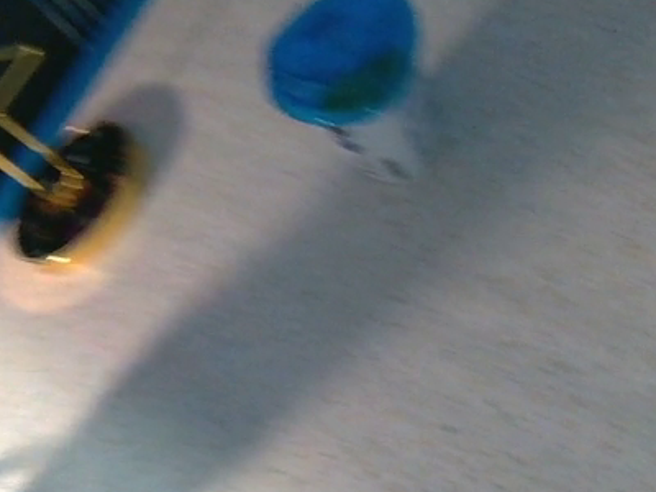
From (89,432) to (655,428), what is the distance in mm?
377

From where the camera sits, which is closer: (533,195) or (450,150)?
(533,195)

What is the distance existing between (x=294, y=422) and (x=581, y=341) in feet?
0.572

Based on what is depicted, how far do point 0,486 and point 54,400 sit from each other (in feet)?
0.258

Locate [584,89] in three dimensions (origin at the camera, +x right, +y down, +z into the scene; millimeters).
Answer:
(161, -98, 425)

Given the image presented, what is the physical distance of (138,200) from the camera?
0.571 metres

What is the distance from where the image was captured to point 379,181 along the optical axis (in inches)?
18.17

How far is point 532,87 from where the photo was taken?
1.455 ft

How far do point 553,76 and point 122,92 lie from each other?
1.420 ft

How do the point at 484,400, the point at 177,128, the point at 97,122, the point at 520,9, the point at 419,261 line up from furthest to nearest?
the point at 97,122, the point at 177,128, the point at 520,9, the point at 419,261, the point at 484,400

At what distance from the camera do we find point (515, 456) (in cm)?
33.0

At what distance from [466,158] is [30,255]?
1.290 ft

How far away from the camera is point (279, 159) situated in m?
0.518

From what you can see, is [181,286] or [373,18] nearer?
[373,18]

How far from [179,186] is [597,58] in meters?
0.333

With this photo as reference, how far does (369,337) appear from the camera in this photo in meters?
0.403

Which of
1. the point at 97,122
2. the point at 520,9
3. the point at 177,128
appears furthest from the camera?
the point at 97,122

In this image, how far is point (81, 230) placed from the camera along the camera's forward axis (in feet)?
1.822

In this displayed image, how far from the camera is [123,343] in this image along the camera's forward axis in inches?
19.50

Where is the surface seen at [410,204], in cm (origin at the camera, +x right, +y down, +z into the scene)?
(5.5, -2.7, 44.0)

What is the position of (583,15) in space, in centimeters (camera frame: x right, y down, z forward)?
(17.0, -15.3, 45.5)

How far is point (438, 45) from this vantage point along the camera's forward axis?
0.501 metres

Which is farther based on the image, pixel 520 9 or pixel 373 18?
pixel 520 9
